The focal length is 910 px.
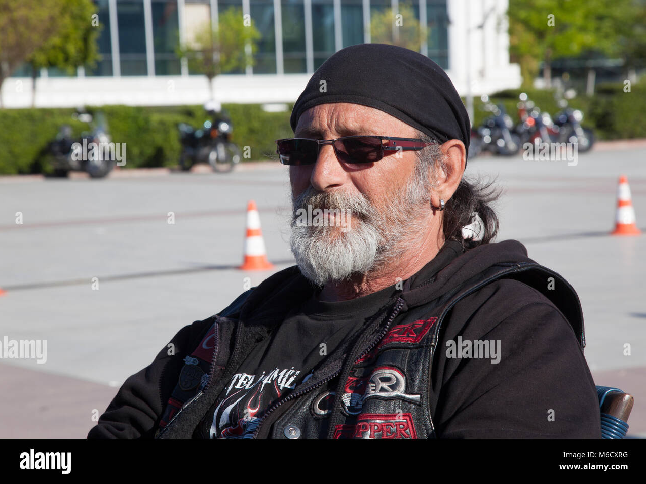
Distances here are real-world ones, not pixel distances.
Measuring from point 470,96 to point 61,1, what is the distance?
1381 centimetres

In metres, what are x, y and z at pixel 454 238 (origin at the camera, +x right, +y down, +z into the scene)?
(0.36, -0.01, 2.50)

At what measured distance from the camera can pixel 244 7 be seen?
140 feet

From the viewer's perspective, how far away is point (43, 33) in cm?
2832

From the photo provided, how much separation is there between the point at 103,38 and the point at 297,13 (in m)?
9.22

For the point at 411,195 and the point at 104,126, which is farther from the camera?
the point at 104,126

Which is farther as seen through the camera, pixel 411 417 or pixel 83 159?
pixel 83 159

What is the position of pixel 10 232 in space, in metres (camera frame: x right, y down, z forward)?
(-4.21, -0.13, 12.29)

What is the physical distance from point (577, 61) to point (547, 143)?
4148cm

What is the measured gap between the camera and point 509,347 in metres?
1.86

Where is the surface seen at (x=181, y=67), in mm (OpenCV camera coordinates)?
(-6593, -8141, 42506)

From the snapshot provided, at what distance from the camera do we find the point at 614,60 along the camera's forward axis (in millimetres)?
67232

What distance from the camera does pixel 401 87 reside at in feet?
7.45

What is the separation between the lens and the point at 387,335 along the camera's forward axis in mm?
2019

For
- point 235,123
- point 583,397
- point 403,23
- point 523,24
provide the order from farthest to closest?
point 523,24, point 403,23, point 235,123, point 583,397

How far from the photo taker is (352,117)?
2.33m

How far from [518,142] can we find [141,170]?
11102 mm

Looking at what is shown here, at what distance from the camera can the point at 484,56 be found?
48.5 metres

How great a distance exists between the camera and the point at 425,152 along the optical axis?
7.76 feet

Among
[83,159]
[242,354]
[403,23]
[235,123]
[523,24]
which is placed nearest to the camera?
[242,354]

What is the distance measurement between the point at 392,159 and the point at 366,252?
25cm

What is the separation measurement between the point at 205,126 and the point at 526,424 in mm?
23129

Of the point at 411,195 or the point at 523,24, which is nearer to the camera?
the point at 411,195
